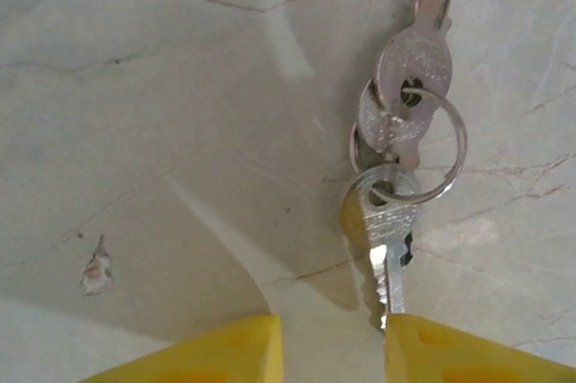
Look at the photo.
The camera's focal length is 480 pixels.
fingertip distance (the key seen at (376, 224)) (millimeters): 24
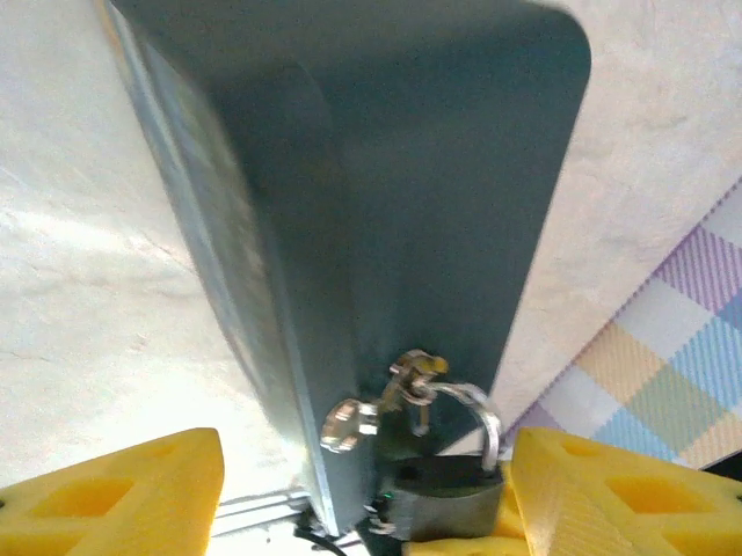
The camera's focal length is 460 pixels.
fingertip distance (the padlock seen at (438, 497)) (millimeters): 46
